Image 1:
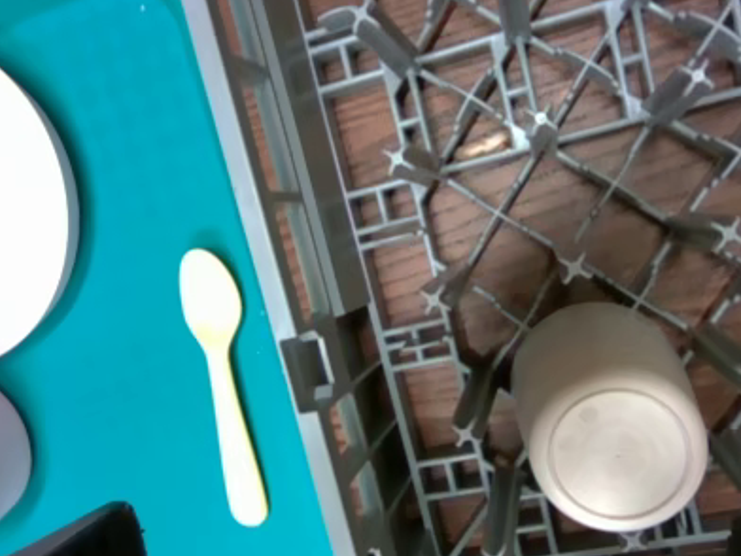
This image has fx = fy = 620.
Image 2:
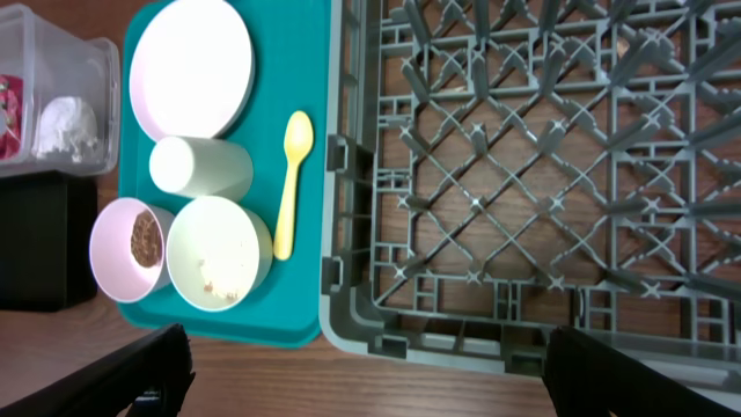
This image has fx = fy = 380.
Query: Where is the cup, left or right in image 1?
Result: Right.
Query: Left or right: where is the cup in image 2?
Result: Left.
